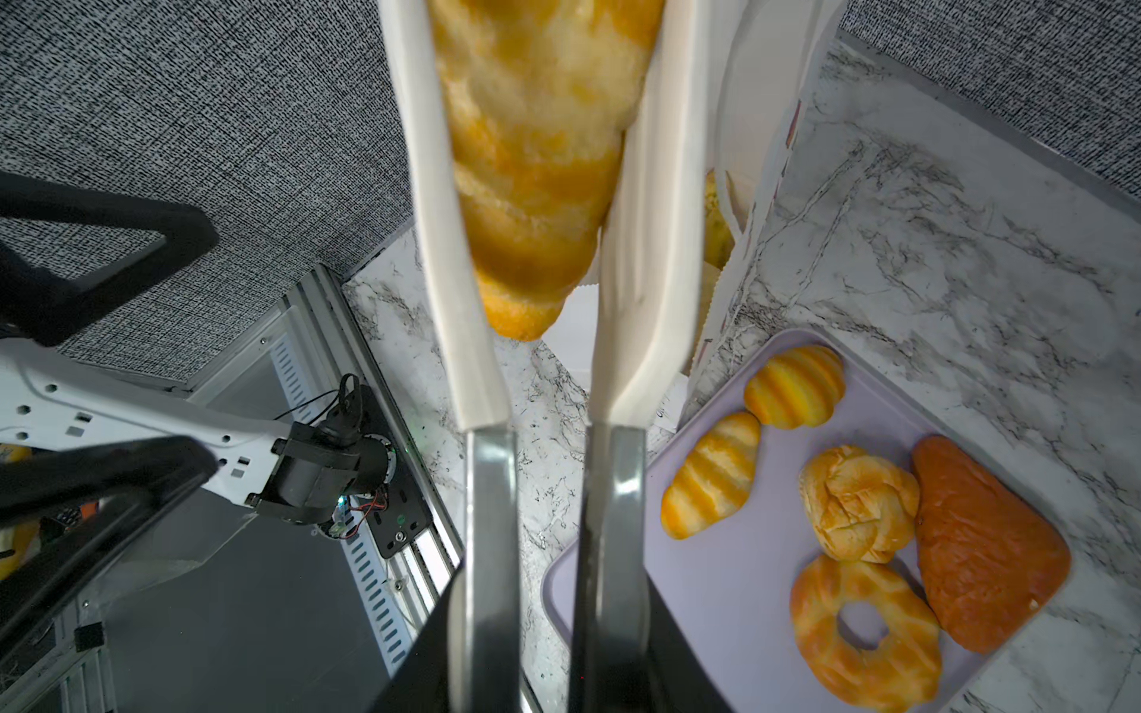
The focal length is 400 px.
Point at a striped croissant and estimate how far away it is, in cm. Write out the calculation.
Location: (707, 494)
Edge pixels: (678, 538), (755, 418)
Size in the image = sqrt((755 - 678)^2 + (538 - 418)^2) = 143 px
Physical size ≈ 12.9 cm
Depth = focal length * physical size / size in the image = 400 * 12.9 / 143 = 36.1 cm
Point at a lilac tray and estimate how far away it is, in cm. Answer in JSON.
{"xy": [722, 575], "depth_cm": 37.4}
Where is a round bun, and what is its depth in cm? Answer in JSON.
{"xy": [885, 679], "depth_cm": 30.8}
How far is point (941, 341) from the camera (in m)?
0.379
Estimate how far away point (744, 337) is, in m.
0.428
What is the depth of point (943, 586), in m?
0.309
